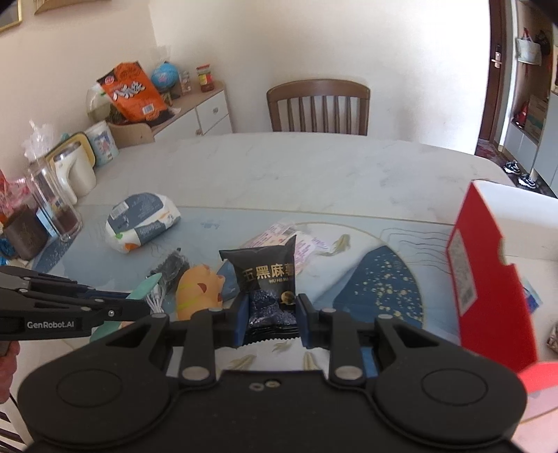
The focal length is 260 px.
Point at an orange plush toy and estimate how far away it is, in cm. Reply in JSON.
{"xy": [197, 289], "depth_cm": 24.7}
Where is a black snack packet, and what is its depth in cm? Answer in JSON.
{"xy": [267, 278], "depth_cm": 15.2}
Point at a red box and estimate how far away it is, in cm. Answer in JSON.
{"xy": [488, 275], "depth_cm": 17.6}
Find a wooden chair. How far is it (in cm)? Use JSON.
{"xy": [319, 88], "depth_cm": 97.7}
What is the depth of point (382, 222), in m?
0.347
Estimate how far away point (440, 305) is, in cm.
24.1
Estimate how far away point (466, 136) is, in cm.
95.5
